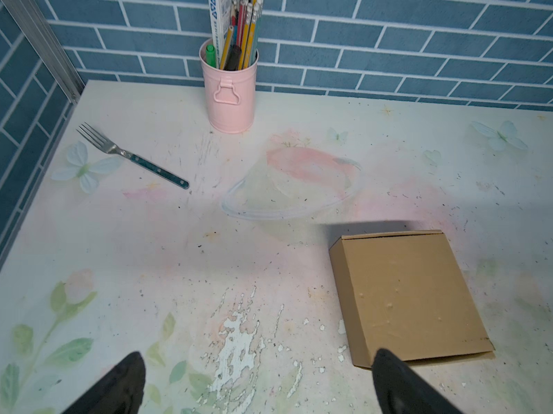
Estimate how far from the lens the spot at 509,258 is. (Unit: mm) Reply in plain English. About 425 mm from the camera.
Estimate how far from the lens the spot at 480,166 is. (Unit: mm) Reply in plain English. About 522 mm from the camera.
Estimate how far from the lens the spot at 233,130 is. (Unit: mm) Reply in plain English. About 471 mm from the camera.
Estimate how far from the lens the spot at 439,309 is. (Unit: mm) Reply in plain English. About 305 mm from the camera.
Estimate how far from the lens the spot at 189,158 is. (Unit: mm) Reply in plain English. About 432 mm from the camera.
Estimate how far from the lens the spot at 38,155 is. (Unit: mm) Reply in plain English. About 429 mm from the camera.
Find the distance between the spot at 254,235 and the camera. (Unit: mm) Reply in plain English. It's about 375 mm away.
